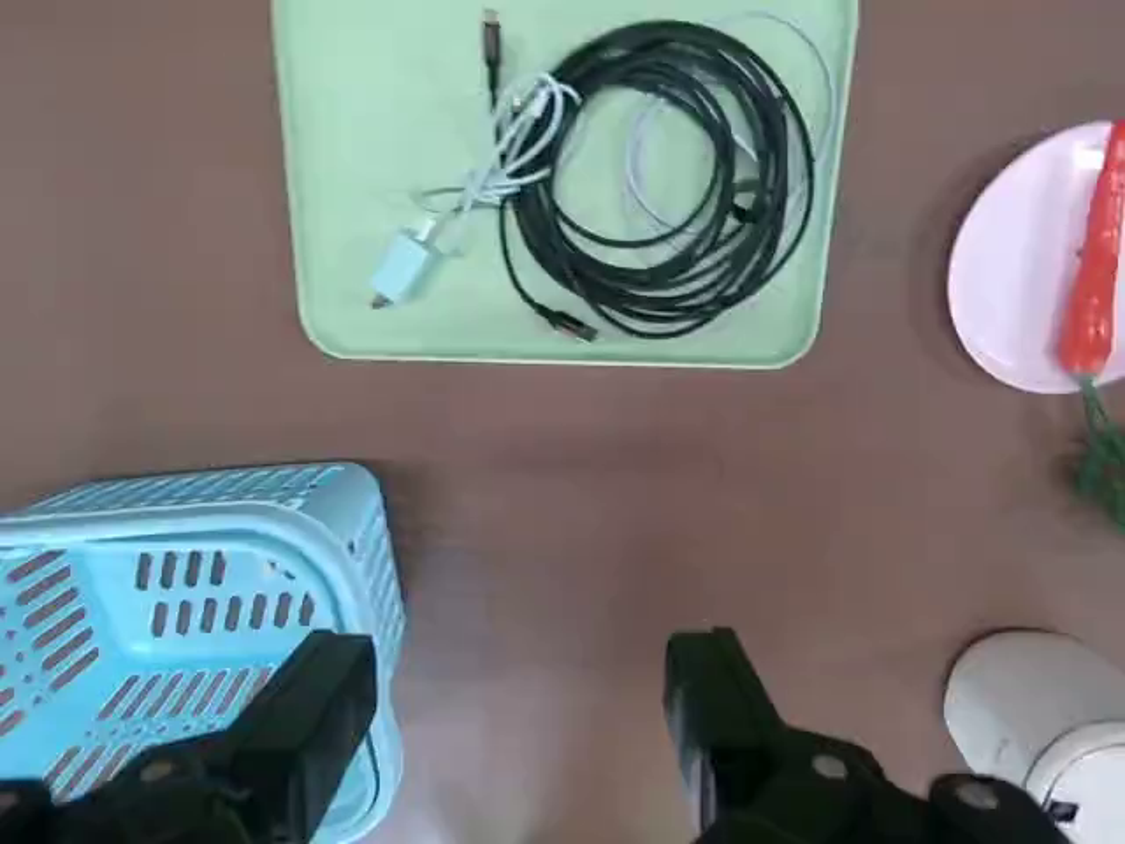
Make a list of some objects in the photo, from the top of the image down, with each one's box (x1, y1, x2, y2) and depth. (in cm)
green tray: [274, 0, 860, 369]; 46.1 cm
white cable: [622, 11, 837, 237]; 47.6 cm
black coiled cable: [499, 21, 816, 339]; 47.5 cm
white cable: [415, 74, 580, 251]; 45.2 cm
red carrot: [1058, 121, 1125, 378]; 48.2 cm
pink plate: [947, 123, 1111, 394]; 48.3 cm
blue plastic basket: [0, 464, 404, 842]; 58.3 cm
white cylindrical container: [944, 631, 1125, 844]; 49.1 cm

